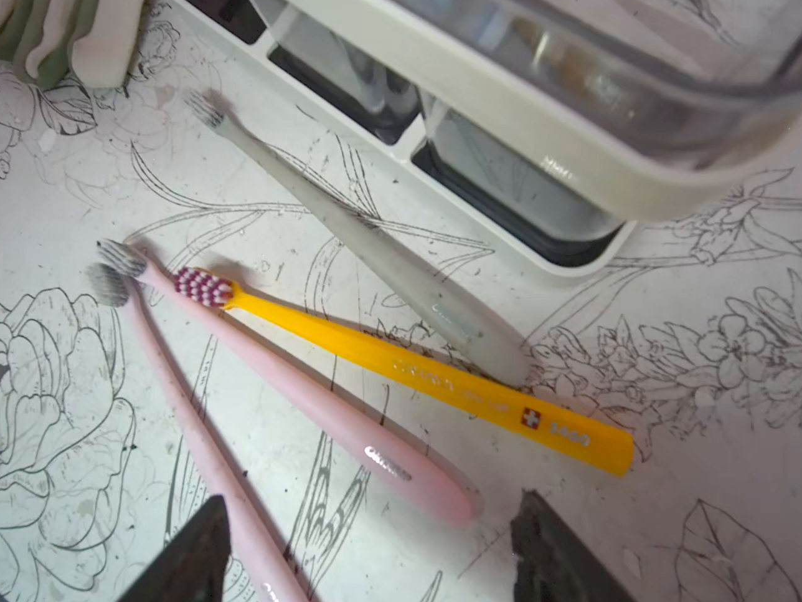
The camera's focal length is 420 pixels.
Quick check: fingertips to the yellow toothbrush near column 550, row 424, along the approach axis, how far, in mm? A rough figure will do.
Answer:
Something like 43 millimetres.
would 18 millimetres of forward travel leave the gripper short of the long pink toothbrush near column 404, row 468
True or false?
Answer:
true
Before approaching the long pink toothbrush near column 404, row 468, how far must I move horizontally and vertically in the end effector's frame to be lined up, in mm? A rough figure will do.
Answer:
To line the gripper up with the long pink toothbrush near column 404, row 468 in its own frame, it should move 11 millimetres right and 36 millimetres down.
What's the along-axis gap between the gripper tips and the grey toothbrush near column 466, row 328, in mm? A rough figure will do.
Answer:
66 millimetres ahead.
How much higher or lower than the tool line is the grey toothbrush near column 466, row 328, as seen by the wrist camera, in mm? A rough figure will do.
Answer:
You need 6 millimetres up.
